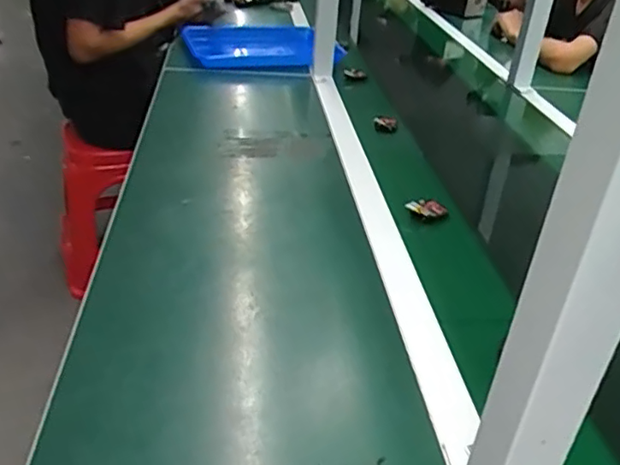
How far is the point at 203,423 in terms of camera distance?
17.97 inches

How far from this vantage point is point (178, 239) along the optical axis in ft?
2.231

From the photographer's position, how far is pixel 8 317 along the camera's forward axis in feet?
5.649

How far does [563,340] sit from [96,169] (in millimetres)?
1384

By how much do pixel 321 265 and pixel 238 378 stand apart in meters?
0.185

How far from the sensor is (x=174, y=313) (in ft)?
1.815

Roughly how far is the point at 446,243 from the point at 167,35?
36.63 inches

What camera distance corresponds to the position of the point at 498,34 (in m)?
1.625

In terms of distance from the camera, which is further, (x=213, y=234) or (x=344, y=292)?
(x=213, y=234)

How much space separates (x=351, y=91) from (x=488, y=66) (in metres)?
0.715

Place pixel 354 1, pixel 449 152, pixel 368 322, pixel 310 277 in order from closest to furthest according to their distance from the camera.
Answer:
pixel 368 322 → pixel 310 277 → pixel 449 152 → pixel 354 1

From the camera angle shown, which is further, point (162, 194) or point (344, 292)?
point (162, 194)

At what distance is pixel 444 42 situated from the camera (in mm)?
1923

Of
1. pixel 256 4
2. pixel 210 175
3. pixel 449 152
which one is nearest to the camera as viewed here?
pixel 210 175

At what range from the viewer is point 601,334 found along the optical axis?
0.968 feet

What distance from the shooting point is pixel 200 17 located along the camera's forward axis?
131.2 cm

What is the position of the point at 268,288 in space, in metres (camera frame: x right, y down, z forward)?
(-0.043, 0.058, 0.619)

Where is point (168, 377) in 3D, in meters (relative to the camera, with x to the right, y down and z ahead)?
(-0.116, 0.119, 0.493)

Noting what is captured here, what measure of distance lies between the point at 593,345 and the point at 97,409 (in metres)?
0.362

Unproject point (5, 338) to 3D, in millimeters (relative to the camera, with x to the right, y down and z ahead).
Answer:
(-862, 300, 1729)

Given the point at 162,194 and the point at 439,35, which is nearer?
the point at 162,194

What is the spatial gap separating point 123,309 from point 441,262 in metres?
0.354

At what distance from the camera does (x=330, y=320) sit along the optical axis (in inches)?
22.42
